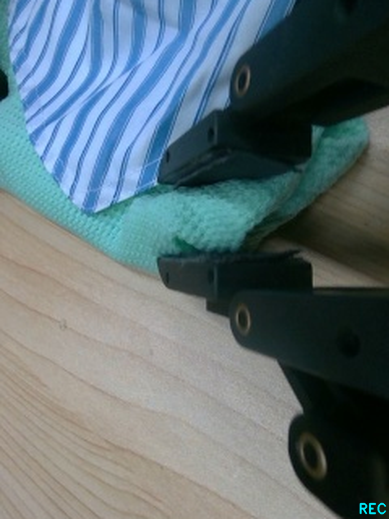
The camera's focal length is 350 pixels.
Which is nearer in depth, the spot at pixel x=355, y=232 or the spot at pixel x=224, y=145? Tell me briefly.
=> The spot at pixel x=224, y=145 is in front.
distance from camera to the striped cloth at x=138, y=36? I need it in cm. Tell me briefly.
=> Maybe 11.4 centimetres.
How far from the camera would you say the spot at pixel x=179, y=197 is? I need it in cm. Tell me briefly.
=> It's about 9.5 centimetres away.
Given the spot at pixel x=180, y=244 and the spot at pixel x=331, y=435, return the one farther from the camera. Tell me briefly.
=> The more distant is the spot at pixel x=180, y=244.
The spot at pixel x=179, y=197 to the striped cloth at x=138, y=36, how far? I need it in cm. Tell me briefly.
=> I get 6.3 centimetres.
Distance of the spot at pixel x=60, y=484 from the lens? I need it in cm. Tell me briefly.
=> I'd estimate 13.6 centimetres.
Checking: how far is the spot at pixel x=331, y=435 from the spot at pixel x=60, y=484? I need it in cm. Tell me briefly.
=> Approximately 12.2 centimetres.
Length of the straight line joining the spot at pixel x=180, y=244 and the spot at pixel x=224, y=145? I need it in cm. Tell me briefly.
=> Approximately 3.3 centimetres.
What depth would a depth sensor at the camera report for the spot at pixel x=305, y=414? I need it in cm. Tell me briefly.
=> The camera is 6.1 centimetres from the spot at pixel x=305, y=414.
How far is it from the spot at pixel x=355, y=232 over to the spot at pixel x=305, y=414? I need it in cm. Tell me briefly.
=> Approximately 5.4 centimetres.
